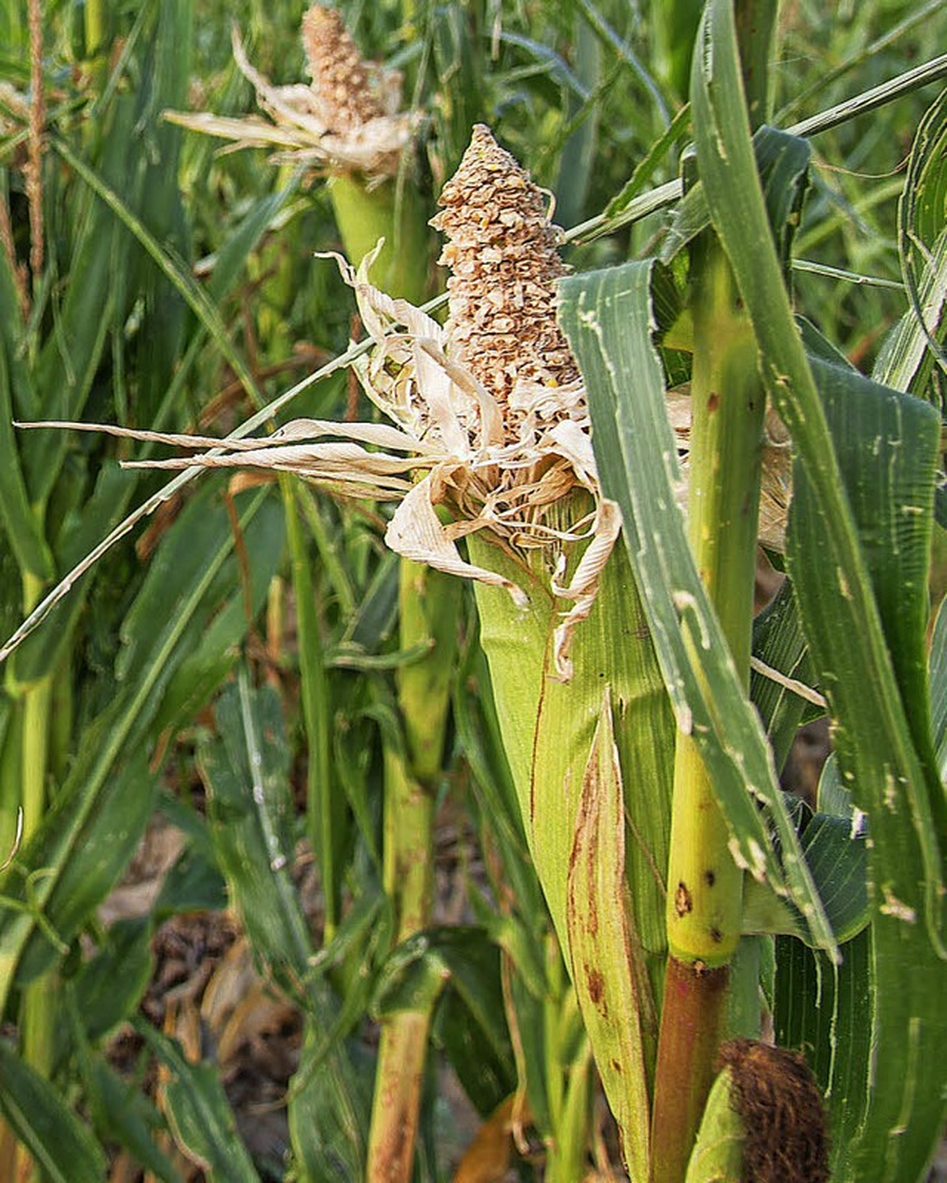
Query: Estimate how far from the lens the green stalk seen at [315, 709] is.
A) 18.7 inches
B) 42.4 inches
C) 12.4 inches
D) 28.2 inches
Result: B
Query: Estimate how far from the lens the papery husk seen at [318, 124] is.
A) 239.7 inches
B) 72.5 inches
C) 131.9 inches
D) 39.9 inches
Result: D
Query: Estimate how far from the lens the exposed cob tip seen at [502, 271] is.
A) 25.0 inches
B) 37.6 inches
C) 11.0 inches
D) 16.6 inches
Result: A
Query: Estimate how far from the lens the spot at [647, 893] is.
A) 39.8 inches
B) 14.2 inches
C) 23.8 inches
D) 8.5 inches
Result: C
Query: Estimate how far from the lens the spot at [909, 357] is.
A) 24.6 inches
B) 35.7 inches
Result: A
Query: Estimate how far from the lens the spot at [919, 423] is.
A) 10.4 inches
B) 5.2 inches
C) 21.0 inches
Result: C
